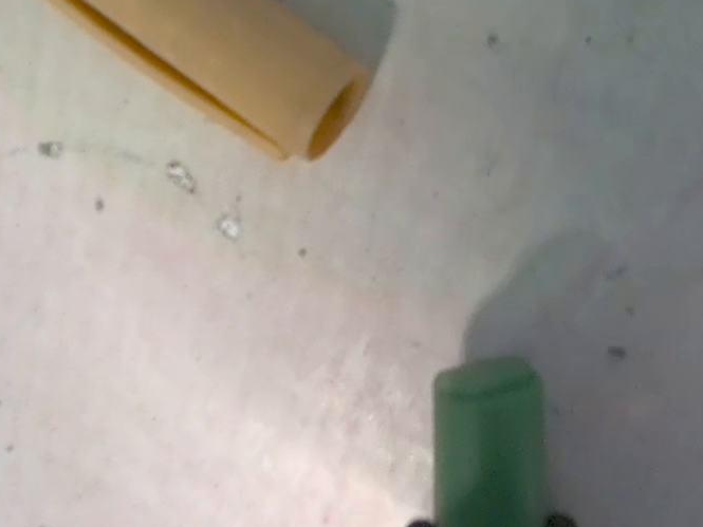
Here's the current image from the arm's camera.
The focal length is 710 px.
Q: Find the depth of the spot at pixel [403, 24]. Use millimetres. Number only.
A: 85
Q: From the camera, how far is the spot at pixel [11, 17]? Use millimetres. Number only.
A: 106
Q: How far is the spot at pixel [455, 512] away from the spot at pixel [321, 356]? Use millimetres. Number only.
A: 28
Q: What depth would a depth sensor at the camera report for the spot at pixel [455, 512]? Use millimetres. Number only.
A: 88
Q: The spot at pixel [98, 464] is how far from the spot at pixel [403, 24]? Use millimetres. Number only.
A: 82
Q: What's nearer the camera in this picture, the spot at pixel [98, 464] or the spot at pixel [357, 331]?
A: spot at pixel [357, 331]
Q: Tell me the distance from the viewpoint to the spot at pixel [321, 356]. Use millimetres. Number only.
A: 104
